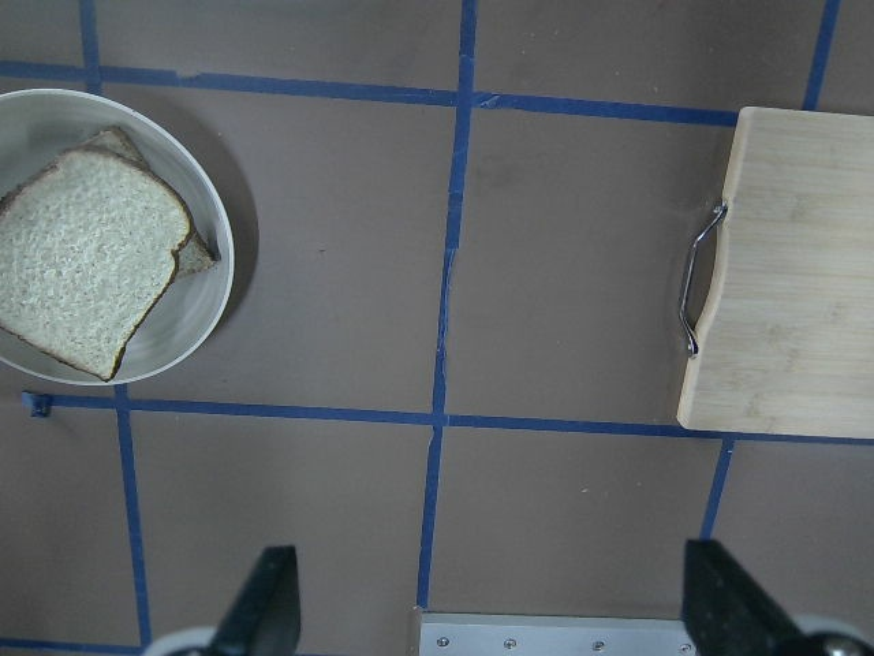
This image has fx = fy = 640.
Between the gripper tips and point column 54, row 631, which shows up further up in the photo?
the gripper tips
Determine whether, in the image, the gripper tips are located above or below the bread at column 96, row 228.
below
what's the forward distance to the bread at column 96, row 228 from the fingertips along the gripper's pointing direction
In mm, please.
about 257mm
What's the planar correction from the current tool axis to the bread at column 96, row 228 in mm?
233mm to the left; 93mm up
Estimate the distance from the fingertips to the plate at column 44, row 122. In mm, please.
about 422mm
